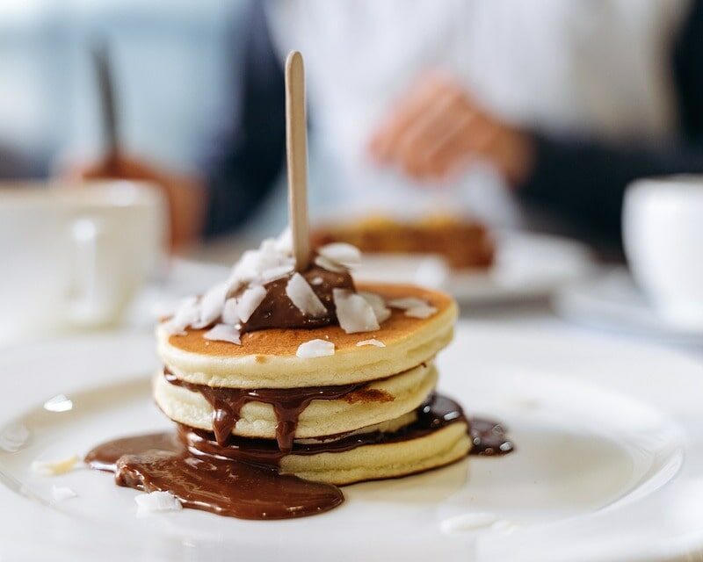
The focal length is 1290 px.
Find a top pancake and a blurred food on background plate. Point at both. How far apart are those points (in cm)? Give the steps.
Top pancake: at (323, 371), depth ≈ 41.6 cm
Blurred food on background plate: at (416, 237), depth ≈ 79.5 cm
Difference across the image ≈ 7.4 cm
Depth difference = 79.5 - 41.6 = 37.9 cm
Total distance = √(difference across the image² + depth difference²) = √(7.4² + 37.9²) = 38.6 cm
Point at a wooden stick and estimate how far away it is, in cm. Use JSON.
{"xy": [296, 158], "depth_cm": 45.9}
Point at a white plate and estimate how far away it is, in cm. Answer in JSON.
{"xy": [500, 280], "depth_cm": 71.8}
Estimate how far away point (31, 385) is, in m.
0.502
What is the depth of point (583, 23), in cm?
109.8
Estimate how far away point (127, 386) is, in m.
0.523
